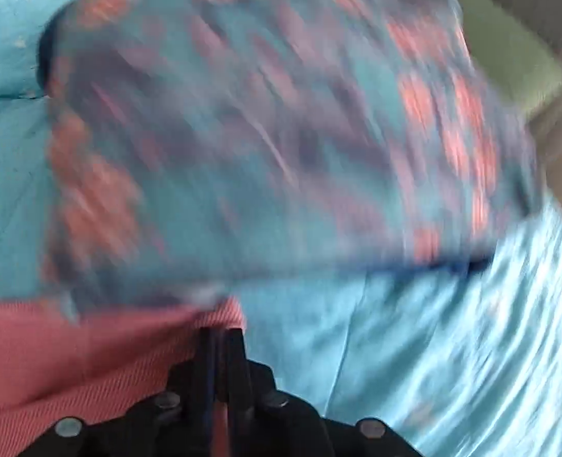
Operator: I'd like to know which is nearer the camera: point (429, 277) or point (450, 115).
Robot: point (450, 115)
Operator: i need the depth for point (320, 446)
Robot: about 59 millimetres
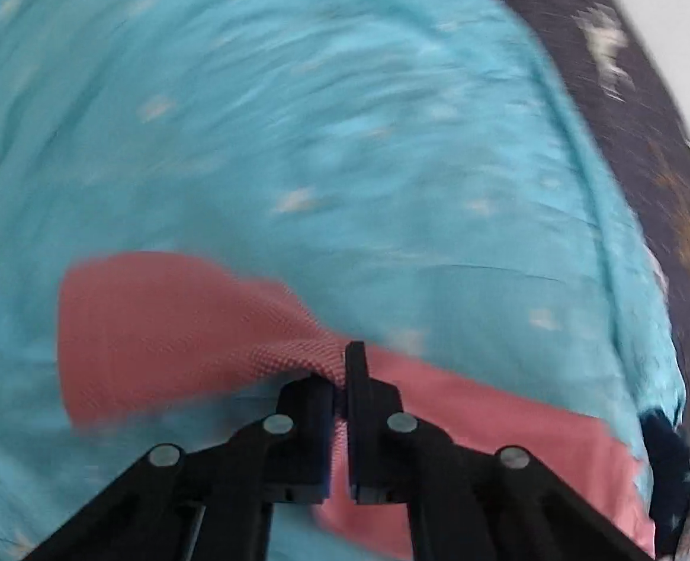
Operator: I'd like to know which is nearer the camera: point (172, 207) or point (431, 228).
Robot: point (172, 207)
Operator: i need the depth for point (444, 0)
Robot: about 466 millimetres
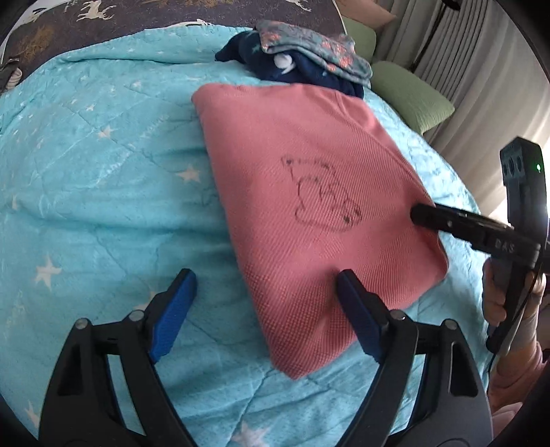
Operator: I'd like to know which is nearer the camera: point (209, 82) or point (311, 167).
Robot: point (311, 167)
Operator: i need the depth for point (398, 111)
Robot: about 794 millimetres
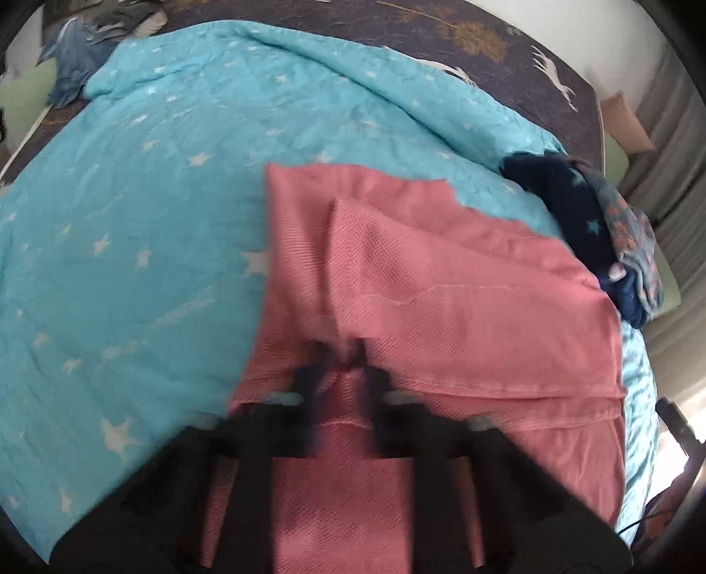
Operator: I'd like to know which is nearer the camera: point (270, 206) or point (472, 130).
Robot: point (270, 206)
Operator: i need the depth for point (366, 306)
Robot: about 135 millimetres
